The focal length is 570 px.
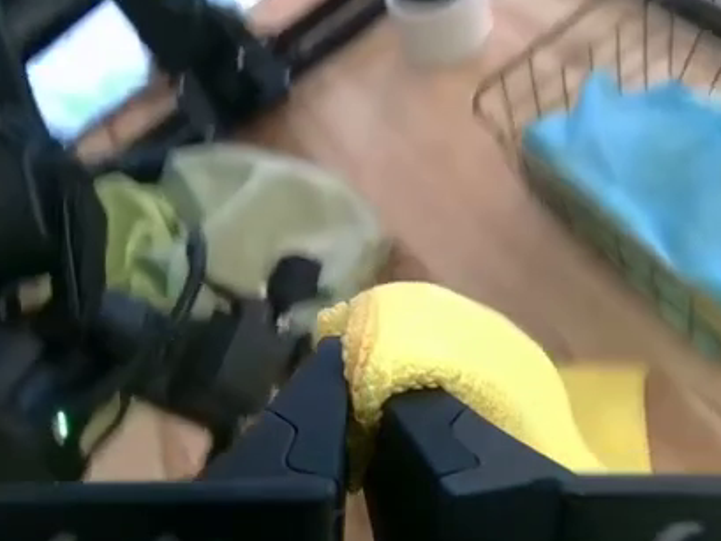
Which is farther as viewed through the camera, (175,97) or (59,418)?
(175,97)

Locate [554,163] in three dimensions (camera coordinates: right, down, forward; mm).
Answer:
(131, -74, 405)

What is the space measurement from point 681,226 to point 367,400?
35.9cm

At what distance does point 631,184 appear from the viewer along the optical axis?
400 mm

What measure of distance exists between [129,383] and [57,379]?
0.030 m

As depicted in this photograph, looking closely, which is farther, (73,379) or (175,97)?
(175,97)

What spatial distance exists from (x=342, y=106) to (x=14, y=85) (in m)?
0.402

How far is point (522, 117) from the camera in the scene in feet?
1.820

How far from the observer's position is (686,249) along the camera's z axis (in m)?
0.371

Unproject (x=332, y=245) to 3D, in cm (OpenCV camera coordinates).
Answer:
(-2.8, -2.3, 53.5)

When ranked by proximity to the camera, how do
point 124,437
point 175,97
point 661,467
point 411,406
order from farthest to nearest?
point 175,97, point 124,437, point 661,467, point 411,406

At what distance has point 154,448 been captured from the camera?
0.509 meters

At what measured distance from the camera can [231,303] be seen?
0.311 metres

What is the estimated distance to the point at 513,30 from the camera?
1.976 feet

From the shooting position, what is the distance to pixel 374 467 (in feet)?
0.283

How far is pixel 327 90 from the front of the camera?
25.30 inches

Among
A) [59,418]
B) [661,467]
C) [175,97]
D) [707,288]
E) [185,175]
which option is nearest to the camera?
[59,418]

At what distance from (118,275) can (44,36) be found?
51.0 centimetres

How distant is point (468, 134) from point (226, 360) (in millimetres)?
373

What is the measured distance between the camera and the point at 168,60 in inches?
22.37

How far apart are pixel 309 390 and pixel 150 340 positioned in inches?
7.89

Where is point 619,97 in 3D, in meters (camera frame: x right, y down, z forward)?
(0.191, -0.129, 0.443)

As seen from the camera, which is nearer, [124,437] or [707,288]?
[707,288]
